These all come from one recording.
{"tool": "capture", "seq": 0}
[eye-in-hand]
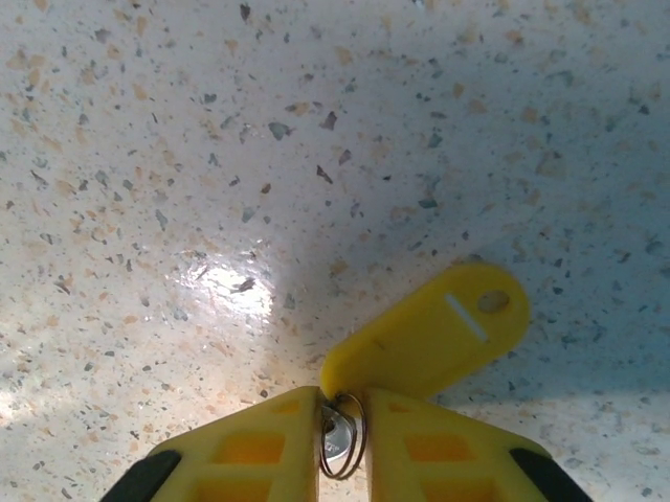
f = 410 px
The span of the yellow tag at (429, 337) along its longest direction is 4.2cm.
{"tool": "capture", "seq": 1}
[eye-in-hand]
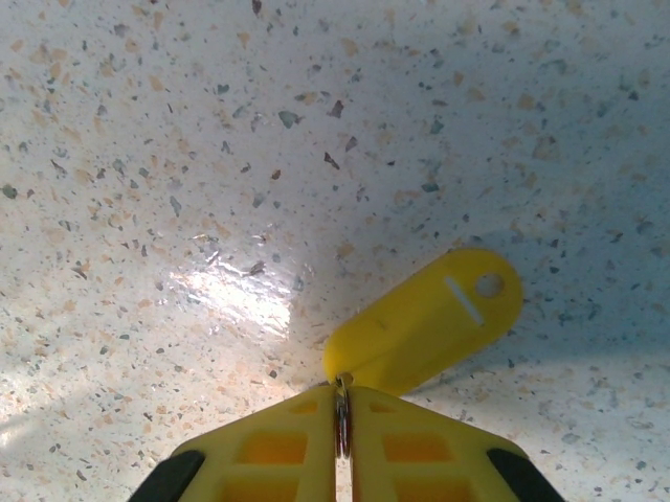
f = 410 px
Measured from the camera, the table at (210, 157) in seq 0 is 8.2cm away.
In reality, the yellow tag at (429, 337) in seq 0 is 2.1cm wide.
